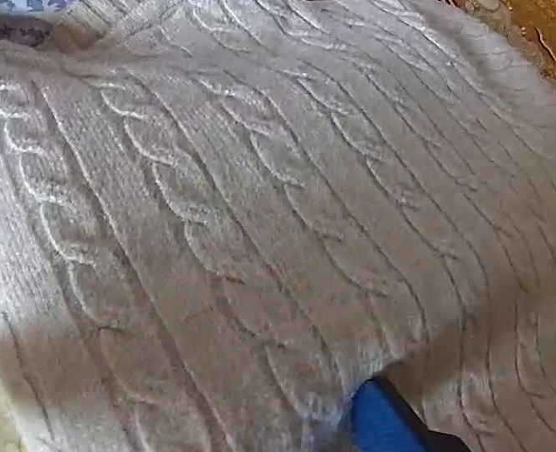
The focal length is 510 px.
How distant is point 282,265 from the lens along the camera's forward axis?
0.122m

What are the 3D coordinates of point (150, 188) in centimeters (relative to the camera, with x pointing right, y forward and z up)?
(-3.2, 12.5, 1.0)

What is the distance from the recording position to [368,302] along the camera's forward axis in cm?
12.4

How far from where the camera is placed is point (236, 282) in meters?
0.116

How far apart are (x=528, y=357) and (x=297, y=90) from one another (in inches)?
4.36

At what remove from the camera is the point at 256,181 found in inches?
5.30

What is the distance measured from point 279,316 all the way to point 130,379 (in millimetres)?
36

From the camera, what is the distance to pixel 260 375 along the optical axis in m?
0.106

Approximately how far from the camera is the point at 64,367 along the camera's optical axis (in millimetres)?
98

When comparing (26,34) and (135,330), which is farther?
(26,34)

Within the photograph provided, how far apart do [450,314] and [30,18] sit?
19.7 cm

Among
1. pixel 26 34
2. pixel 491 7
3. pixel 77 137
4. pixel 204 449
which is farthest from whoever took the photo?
pixel 491 7

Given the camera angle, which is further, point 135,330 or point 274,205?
point 274,205

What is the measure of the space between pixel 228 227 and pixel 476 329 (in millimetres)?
76

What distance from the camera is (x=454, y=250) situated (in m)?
0.143

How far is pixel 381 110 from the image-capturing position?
6.64 inches

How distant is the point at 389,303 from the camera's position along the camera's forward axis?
0.125 meters

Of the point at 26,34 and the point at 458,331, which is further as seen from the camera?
the point at 26,34

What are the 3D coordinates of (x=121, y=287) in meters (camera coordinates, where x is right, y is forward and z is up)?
(-0.034, 0.109, -0.014)

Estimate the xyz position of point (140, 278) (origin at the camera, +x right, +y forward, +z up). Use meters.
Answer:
(-0.031, 0.111, -0.012)

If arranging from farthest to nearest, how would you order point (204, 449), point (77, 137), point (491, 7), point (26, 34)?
point (491, 7) → point (26, 34) → point (77, 137) → point (204, 449)

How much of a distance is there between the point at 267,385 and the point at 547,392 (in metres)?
0.098
